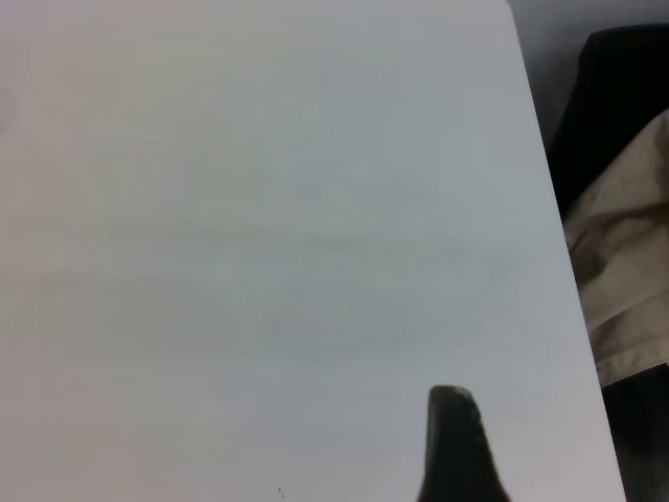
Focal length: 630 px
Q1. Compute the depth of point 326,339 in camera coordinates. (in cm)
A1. About 46.6 cm

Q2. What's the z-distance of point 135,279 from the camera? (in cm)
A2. About 47.1 cm

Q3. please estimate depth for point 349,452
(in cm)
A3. About 42.7 cm

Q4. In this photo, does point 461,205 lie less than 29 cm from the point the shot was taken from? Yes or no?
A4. No

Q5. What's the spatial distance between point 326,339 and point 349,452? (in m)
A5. About 0.082 m

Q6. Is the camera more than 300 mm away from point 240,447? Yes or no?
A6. Yes

